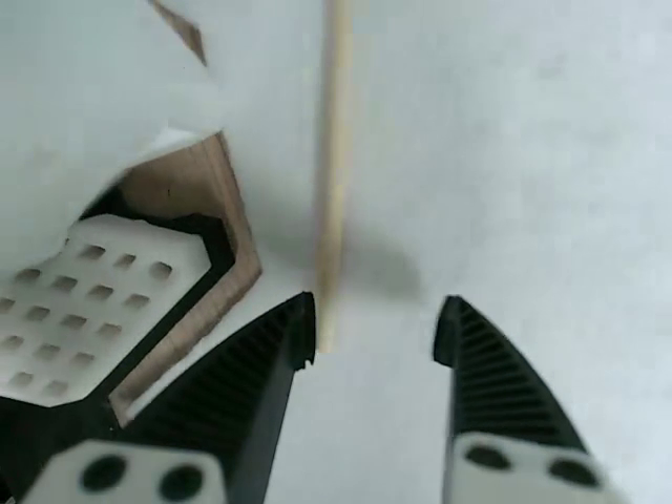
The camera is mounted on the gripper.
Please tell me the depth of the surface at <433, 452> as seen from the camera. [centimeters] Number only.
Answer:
16.2
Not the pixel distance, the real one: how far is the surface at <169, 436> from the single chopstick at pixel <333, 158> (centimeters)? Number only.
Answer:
8.7
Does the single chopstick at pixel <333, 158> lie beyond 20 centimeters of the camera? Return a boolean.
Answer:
False
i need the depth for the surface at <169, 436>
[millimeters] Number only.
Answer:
84
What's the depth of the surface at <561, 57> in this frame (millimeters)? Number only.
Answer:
128
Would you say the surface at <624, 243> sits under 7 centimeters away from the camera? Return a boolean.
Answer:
False
